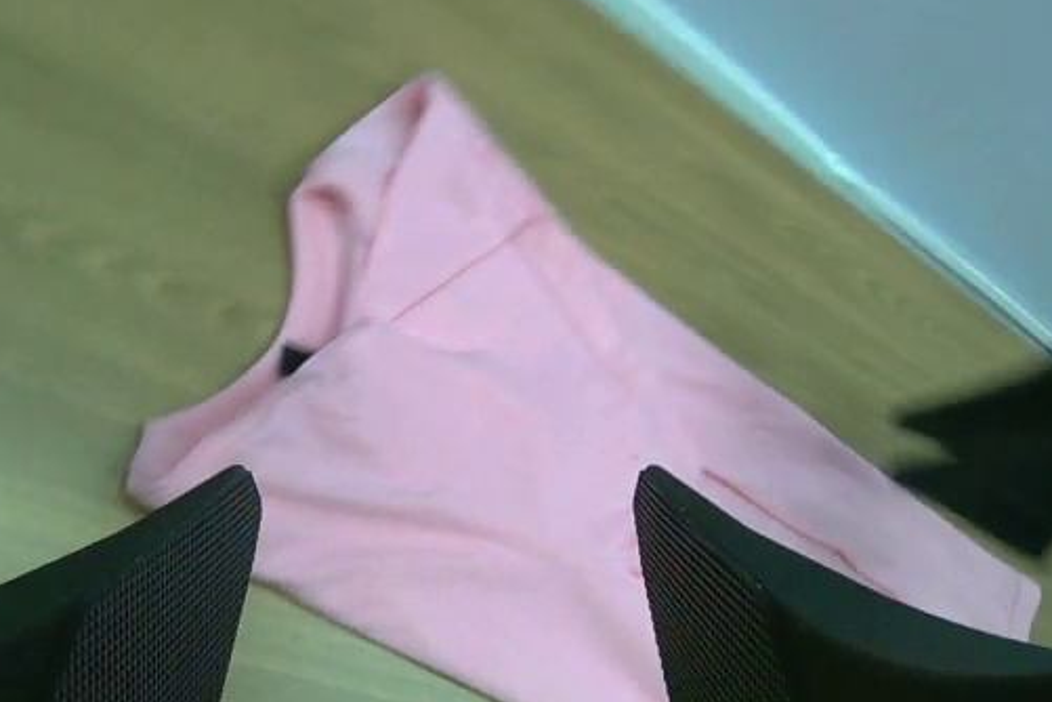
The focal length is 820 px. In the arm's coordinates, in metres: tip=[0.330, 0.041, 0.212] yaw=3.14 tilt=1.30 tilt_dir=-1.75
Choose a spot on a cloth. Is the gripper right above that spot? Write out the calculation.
Cloth: pixel (458, 402)
Where the gripper would land: (184, 582)
Gap right in the image ≈ 0.114 m
Gap up in the image ≈ 0.087 m
Image right, in the arm's axes = (cos(yaw), sin(yaw)) = (cos(3.14), sin(3.14)) = (-1.000, 0.002)
Image up, in the arm's axes = (-sin(yaw), cos(yaw)) = (-0.002, -1.000)
Move = gap right · image right + gap up · image up = 0.114 · (-1.000, 0.002) + 0.087 · (-0.002, -1.000) = (-0.114, -0.087) m
New position = tip + move = (0.330, 0.041) + (-0.114, -0.087) = (0.216, -0.046) m
Distance to move = √((-0.114)² + (-0.087)²) = 0.143 m
Lined up (within 0.02 m)? 0.143 ≥ 0.02, so no
